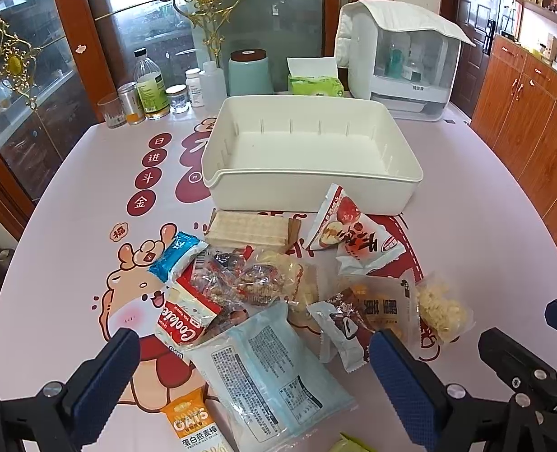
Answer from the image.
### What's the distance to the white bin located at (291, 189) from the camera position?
Approx. 370 mm.

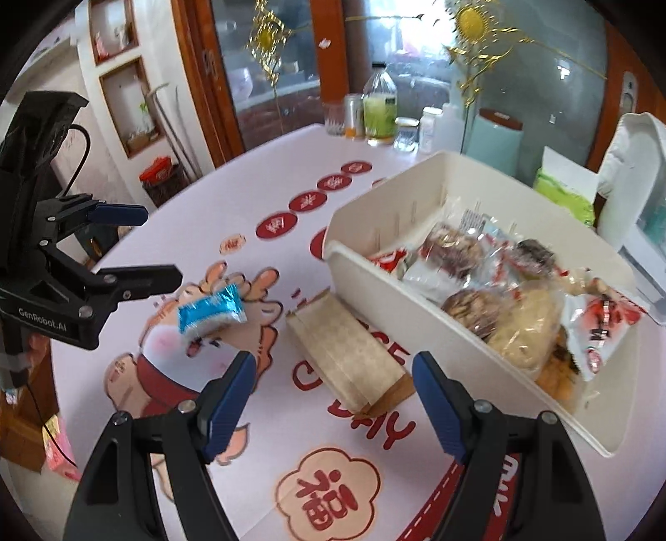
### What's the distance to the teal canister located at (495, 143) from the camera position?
Approx. 316 mm.

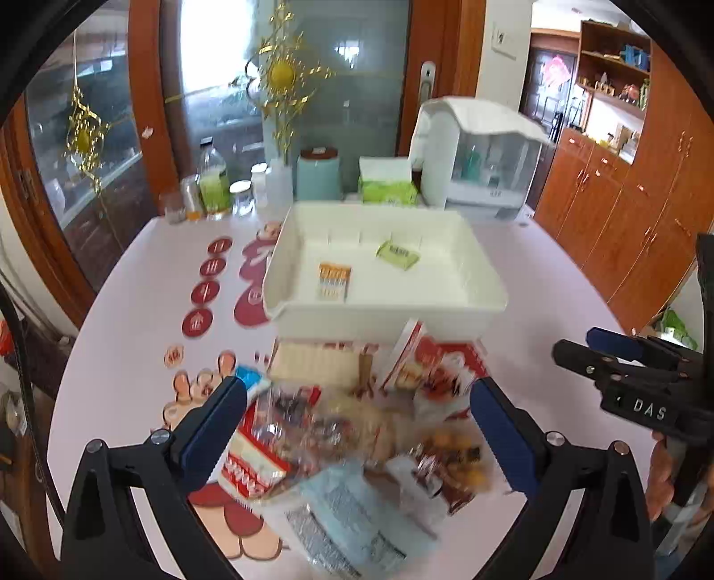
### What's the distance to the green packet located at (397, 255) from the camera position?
Approx. 474 mm.

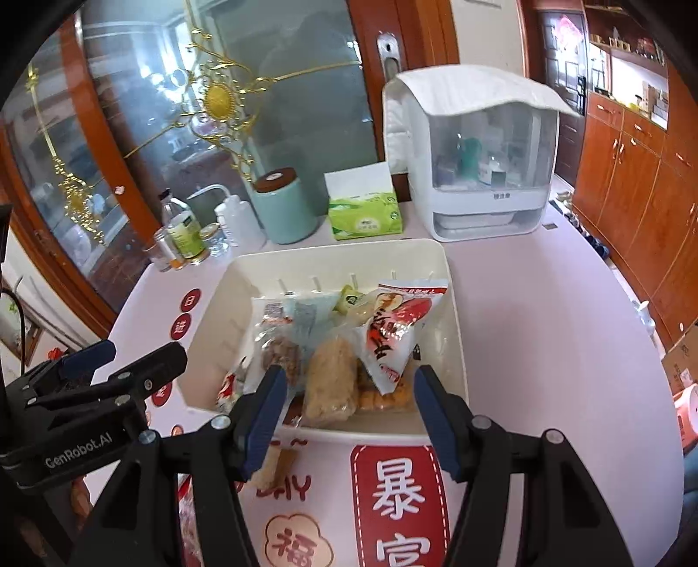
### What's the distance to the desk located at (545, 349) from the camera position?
Approx. 281 mm.

